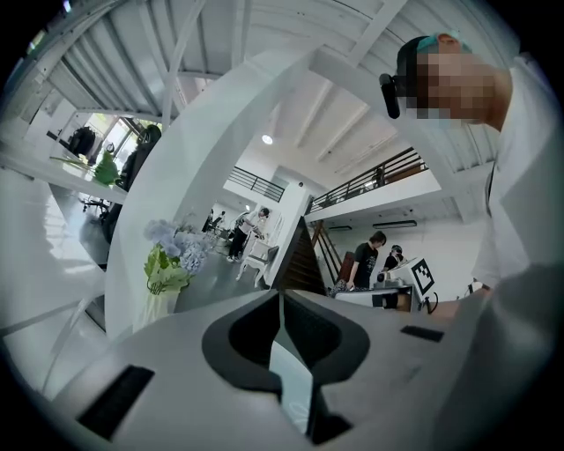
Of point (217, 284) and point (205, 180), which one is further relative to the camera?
point (217, 284)

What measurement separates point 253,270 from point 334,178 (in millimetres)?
5504

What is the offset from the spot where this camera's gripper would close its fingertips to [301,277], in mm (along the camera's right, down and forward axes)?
(437, 1122, 2784)

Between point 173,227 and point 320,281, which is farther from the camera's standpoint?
point 320,281

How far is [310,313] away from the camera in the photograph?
0.070m

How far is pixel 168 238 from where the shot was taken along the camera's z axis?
179 mm

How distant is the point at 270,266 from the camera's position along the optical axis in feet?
8.199

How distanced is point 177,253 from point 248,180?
19.083 ft

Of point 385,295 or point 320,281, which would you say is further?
point 320,281

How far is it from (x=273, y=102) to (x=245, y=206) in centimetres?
508.1

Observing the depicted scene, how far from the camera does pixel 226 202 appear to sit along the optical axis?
5301mm

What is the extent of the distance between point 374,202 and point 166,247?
10.438 feet

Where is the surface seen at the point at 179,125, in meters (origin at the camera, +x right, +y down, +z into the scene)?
(-0.345, -0.336, 0.317)

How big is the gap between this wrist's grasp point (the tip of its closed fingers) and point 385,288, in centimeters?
19.8

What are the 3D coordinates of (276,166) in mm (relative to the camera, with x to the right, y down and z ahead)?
(-265, -2617, 5655)

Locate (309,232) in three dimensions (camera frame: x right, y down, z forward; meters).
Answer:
(1.076, 0.297, 5.132)

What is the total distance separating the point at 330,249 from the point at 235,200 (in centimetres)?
413.4

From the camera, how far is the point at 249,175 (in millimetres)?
5511

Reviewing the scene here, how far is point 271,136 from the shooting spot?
5.403 meters

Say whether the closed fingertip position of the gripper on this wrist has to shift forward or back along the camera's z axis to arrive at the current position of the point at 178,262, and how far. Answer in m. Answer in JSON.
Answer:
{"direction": "forward", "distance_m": 0.073}

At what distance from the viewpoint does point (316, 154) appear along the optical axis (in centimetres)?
564.3

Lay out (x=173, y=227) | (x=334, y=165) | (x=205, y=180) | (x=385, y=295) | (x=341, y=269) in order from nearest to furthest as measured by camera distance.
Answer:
(x=385, y=295) → (x=173, y=227) → (x=205, y=180) → (x=341, y=269) → (x=334, y=165)

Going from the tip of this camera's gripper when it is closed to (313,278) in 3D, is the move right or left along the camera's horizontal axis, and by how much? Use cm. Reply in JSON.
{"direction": "right", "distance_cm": 74.2}

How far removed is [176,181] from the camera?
312 millimetres

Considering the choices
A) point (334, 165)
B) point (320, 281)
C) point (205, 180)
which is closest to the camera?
point (205, 180)

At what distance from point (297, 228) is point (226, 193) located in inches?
159.59

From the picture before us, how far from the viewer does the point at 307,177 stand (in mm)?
5821
